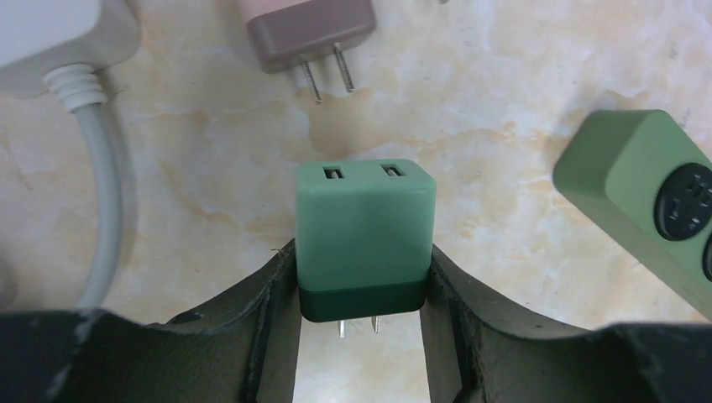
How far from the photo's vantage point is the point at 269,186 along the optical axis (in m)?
0.14

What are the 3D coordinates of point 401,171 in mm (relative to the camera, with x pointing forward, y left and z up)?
(107, -12, 9)

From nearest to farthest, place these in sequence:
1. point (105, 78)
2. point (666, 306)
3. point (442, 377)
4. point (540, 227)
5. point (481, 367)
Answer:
point (481, 367) < point (442, 377) < point (105, 78) < point (540, 227) < point (666, 306)

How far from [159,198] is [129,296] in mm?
41

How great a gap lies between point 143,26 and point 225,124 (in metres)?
0.04

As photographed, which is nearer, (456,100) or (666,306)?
(456,100)

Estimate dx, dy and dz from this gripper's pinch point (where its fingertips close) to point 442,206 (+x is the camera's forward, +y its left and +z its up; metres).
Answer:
(0.017, -0.037, 0.017)

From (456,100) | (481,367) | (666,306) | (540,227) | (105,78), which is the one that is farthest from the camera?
(666,306)

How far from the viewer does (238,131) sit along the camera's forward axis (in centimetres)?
13.8

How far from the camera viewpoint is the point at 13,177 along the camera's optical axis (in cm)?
12.2

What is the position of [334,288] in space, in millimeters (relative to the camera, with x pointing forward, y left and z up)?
(104, 8, -25)

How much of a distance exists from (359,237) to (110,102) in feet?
0.33

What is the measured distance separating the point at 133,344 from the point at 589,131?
193 mm

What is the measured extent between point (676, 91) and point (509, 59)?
104 millimetres

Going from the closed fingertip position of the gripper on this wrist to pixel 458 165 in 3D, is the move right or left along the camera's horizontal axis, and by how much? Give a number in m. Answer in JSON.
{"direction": "right", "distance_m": 0.043}

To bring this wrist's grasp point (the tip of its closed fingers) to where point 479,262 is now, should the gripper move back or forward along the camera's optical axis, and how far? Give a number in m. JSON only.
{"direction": "forward", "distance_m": 0.028}

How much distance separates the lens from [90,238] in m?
0.13

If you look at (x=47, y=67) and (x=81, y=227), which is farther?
(x=81, y=227)

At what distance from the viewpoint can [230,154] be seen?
5.46 inches

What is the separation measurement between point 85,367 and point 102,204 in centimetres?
10.8

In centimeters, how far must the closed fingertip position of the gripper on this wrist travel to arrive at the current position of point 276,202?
3.9

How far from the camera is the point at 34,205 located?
0.12 meters

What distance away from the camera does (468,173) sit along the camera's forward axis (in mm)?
166

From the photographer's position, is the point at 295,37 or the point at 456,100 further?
the point at 456,100

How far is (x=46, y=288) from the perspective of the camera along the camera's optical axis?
13.1 centimetres

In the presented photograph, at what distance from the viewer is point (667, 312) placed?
8.64 inches

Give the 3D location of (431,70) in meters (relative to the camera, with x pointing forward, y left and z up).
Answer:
(0.152, -0.029, 0.055)
